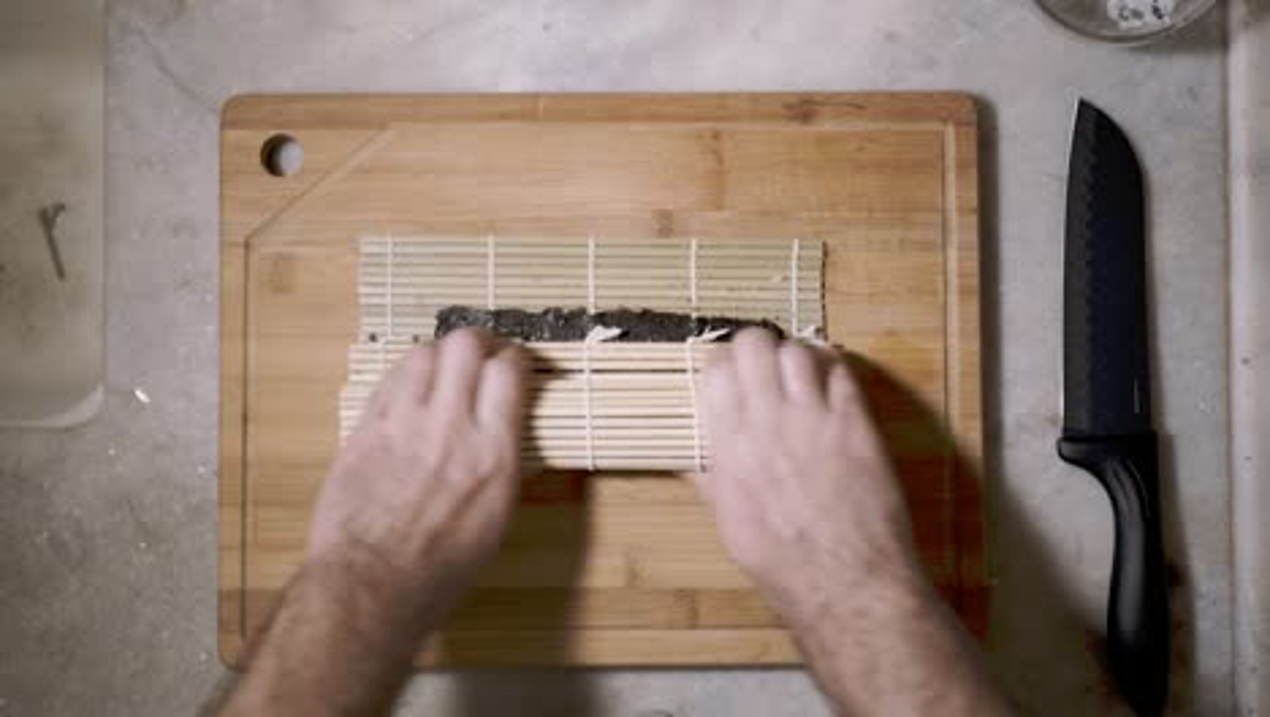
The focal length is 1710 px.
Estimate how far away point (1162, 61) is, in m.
0.965
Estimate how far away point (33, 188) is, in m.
0.975
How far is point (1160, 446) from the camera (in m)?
0.964
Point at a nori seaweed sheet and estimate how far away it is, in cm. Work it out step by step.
Position in the image: (587, 321)
Edge pixels: (438, 321), (780, 327)
Size in the image = √((780 - 438)² + (327 - 321)²) = 342 px
Real size ≈ 18.3 cm
Distance from the camera = focal length × real size / size in the image = 1710 × 18.3 / 342 = 91.5 cm
